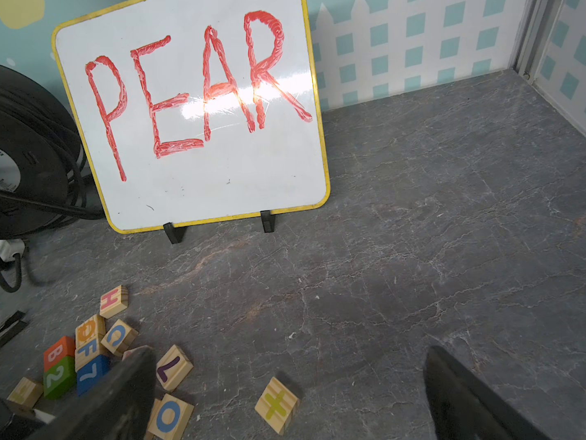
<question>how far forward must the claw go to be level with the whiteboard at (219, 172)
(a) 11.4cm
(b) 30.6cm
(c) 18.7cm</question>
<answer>(b)</answer>
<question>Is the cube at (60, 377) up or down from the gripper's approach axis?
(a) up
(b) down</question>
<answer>(b)</answer>
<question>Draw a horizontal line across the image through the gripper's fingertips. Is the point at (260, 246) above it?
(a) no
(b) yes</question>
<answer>(b)</answer>
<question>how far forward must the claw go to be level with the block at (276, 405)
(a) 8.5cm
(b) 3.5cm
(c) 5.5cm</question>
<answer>(a)</answer>
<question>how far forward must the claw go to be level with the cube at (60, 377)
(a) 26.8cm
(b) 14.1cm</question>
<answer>(b)</answer>
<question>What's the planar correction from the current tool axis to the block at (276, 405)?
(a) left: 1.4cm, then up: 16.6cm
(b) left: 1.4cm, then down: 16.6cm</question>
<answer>(b)</answer>
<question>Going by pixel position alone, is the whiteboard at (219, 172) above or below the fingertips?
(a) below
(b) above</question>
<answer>(b)</answer>
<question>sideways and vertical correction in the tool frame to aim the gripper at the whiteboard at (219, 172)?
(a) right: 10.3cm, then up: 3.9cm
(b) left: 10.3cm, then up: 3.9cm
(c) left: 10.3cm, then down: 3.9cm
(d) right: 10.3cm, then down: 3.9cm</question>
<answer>(c)</answer>
